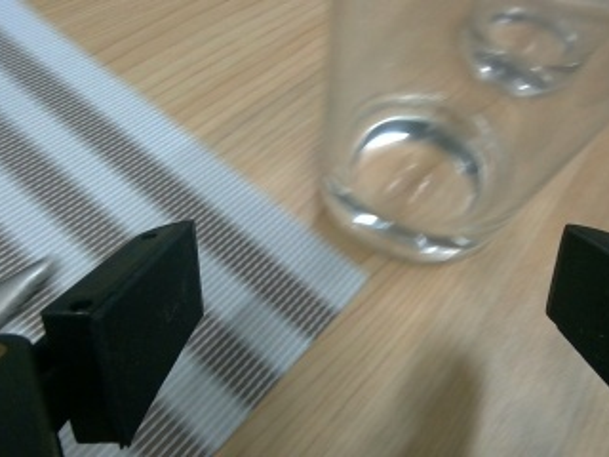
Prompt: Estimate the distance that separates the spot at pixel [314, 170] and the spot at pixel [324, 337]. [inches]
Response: 2

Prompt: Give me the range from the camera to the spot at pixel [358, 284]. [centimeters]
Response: 12

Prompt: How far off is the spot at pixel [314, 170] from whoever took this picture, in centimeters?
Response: 14

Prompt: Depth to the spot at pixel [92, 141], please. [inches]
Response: 6

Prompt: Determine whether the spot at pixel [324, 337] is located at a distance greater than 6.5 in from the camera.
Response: no

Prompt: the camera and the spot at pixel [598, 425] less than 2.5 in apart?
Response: no

